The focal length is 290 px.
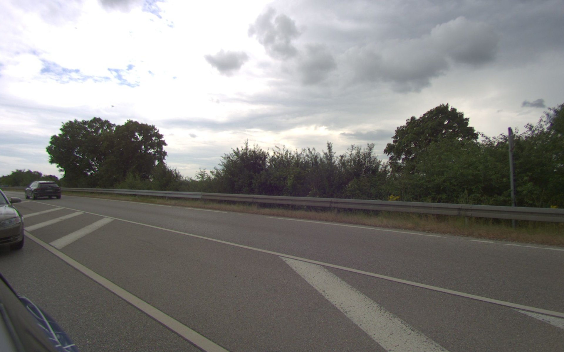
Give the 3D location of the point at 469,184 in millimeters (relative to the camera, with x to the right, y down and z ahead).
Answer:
(5939, 292, 9056)

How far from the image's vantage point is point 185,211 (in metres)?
13.4

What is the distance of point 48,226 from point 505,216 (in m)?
13.3

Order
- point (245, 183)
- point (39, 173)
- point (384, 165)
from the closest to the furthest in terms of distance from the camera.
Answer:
point (384, 165)
point (245, 183)
point (39, 173)

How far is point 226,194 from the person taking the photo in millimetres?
16785

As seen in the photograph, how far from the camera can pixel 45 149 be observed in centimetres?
3736

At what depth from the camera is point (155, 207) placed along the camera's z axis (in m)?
15.8

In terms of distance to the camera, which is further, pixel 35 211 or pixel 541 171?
pixel 35 211

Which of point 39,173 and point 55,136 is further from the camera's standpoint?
point 39,173

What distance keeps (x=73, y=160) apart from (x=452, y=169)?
135 feet

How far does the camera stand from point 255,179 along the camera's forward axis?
598 inches

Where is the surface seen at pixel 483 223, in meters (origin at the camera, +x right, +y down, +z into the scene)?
(5.70, 1.32, 8.12)

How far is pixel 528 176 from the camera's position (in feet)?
25.8

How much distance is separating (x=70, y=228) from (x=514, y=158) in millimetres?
12810

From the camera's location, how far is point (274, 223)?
9725mm

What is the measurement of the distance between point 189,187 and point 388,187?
14.7 metres

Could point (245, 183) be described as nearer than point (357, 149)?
No

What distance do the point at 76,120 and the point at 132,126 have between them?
975 cm

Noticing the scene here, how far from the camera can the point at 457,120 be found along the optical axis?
27985 mm

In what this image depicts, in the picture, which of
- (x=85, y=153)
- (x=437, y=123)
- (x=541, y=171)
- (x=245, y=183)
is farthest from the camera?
(x=85, y=153)

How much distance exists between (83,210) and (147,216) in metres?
5.45

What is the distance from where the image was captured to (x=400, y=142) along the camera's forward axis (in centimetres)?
2991

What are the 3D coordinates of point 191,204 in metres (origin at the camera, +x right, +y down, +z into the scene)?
(-4.67, 1.55, 15.91)
